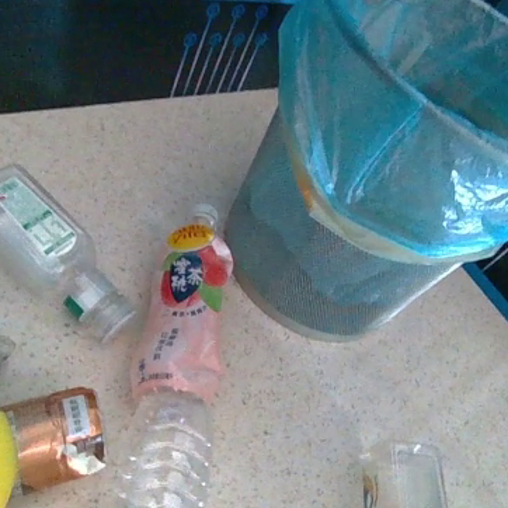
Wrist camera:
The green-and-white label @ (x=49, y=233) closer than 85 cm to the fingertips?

yes

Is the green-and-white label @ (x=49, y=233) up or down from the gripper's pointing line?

down

